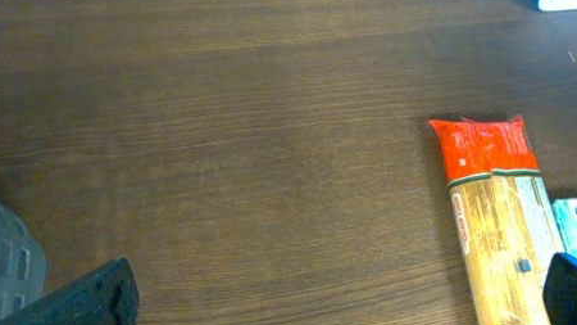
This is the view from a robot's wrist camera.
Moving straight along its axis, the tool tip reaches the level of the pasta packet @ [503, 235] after 196 millimetres.
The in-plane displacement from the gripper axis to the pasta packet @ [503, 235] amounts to 129 millimetres to the right and 152 millimetres down.
